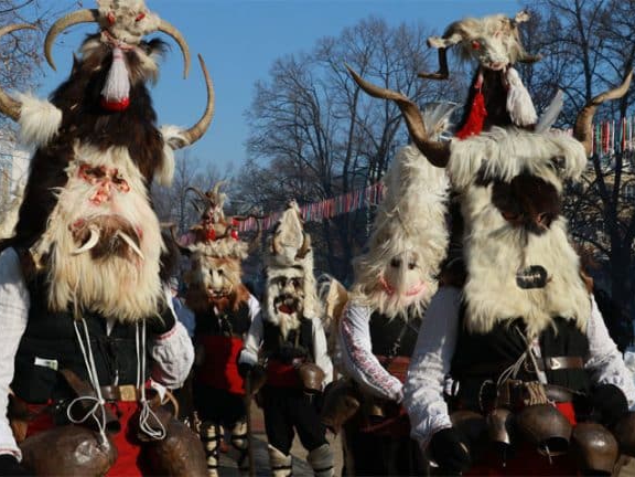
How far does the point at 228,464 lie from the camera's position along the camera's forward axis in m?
10.7

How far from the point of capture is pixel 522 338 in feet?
12.6

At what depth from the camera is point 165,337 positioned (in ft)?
12.8

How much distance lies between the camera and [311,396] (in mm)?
8861

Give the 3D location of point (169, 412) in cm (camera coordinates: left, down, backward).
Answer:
(56, 66, -374)

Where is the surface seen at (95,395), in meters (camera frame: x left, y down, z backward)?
(0.79, 0.56, -3.51)

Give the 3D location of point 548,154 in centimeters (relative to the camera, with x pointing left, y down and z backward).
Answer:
(-92, -34, -395)

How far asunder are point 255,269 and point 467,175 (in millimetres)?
41095

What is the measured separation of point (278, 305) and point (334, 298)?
143cm

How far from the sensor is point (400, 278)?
649cm

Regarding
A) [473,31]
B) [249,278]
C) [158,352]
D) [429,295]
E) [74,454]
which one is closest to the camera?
[74,454]

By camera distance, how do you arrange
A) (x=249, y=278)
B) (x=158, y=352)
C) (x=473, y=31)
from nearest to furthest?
(x=158, y=352), (x=473, y=31), (x=249, y=278)

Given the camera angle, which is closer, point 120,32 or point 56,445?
point 56,445

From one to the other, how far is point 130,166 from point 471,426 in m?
1.62

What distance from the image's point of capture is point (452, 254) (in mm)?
4218

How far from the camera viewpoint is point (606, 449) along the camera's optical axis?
12.0 feet

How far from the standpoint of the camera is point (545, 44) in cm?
2150

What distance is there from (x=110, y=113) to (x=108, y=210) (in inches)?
16.2

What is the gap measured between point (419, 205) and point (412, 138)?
243 cm

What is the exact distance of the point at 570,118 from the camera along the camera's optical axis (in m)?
24.3

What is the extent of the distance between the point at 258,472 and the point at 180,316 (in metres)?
2.04

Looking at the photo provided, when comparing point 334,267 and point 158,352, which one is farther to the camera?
point 334,267

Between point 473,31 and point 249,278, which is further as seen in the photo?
point 249,278
